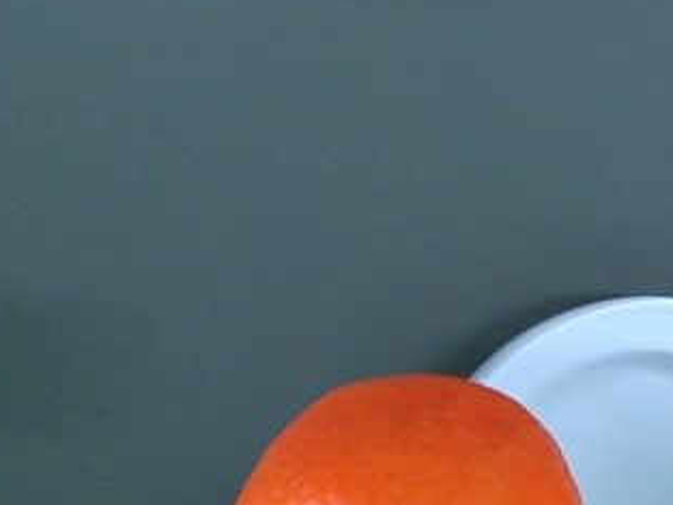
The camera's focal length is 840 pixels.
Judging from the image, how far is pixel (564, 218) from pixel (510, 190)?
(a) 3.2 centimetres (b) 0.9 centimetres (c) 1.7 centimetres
(a) 3.2 centimetres
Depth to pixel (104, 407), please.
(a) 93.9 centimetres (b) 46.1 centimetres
(b) 46.1 centimetres
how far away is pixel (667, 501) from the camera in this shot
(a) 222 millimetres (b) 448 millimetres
(b) 448 millimetres
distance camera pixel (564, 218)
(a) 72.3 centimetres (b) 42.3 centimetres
(b) 42.3 centimetres
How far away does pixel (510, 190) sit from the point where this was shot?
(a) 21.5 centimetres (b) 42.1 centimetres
(b) 42.1 centimetres
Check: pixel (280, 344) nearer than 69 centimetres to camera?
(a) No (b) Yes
(b) Yes
